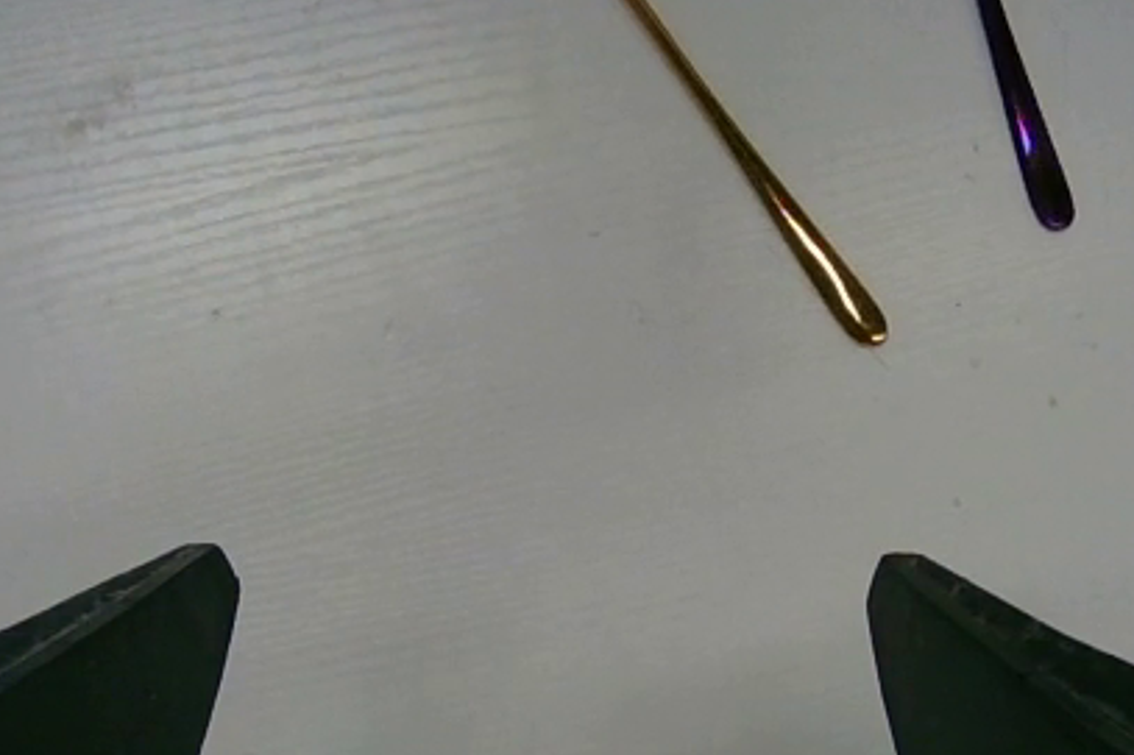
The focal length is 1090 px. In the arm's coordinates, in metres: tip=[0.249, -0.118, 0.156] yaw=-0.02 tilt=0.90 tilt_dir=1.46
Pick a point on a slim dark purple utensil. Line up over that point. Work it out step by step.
Slim dark purple utensil: pixel (1051, 196)
Spot straight below the gripper: (511, 519)
Error right in the picture ~ 0.149 m
Error up in the picture ~ 0.090 m
Picture right, in the arm's axes = (cos(yaw), sin(yaw)) = (cos(-0.02), sin(-0.02)) = (1.000, -0.020)
Picture up, in the arm's axes = (-sin(yaw), cos(yaw)) = (0.020, 1.000)
Move = error right * picture right + error up * picture up = 0.149 * (1.000, -0.020) + 0.090 * (0.020, 1.000) = (0.151, 0.087) m
Goal = tip + move = (0.249, -0.118) + (0.151, 0.087) = (0.400, -0.031) m
Distance to move = sqrt(0.151**2 + 0.087**2) = 0.174 m
Already lined up (within 0.02 m)? 0.174 >= 0.02, so no
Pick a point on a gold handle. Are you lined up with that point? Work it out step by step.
Gold handle: pixel (853, 305)
Spot straight below the gripper: (511, 519)
Error right in the picture ~ 0.093 m
Error up in the picture ~ 0.059 m
Picture right, in the arm's axes = (cos(yaw), sin(yaw)) = (cos(-0.02), sin(-0.02)) = (1.000, -0.020)
Picture up, in the arm's axes = (-sin(yaw), cos(yaw)) = (0.020, 1.000)
Move = error right * picture right + error up * picture up = 0.093 * (1.000, -0.020) + 0.059 * (0.020, 1.000) = (0.094, 0.057) m
Goal = tip + move = (0.249, -0.118) + (0.094, 0.057) = (0.343, -0.061) m
Distance to move = sqrt(0.094**2 + 0.057**2) = 0.110 m
Lined up (within 0.02 m)? 0.110 >= 0.02, so no
